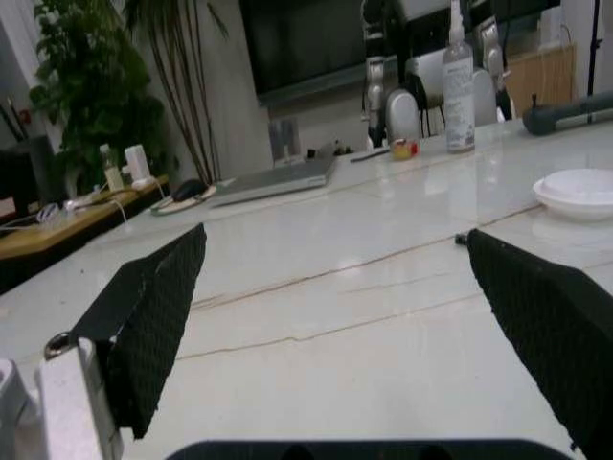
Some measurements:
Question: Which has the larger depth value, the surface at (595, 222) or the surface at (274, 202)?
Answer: the surface at (274, 202)

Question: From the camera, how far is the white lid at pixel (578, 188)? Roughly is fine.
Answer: roughly 356 mm

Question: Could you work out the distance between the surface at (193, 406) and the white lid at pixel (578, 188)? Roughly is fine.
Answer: roughly 447 mm

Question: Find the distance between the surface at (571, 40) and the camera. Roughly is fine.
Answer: roughly 1780 mm

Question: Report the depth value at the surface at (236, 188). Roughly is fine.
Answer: roughly 796 mm

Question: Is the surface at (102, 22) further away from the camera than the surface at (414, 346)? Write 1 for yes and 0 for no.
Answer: 1

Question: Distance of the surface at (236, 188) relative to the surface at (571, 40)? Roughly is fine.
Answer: roughly 2125 mm

